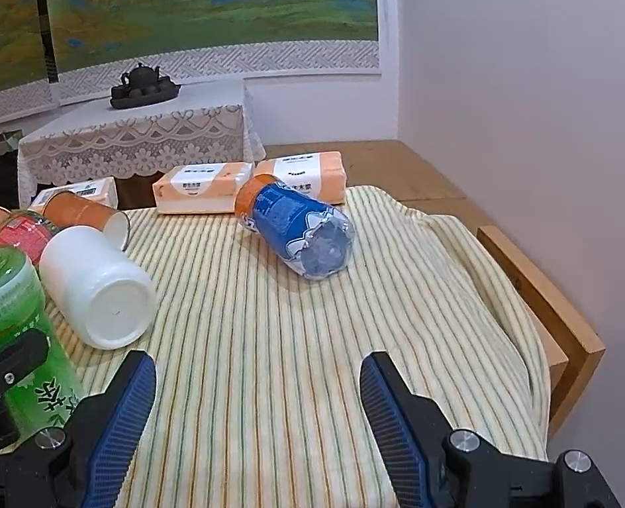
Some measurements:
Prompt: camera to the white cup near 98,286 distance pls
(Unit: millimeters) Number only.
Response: 253

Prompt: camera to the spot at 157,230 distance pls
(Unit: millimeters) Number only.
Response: 460

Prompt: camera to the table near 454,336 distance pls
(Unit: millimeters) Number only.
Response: 305

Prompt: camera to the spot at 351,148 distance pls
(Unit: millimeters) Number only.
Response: 1802

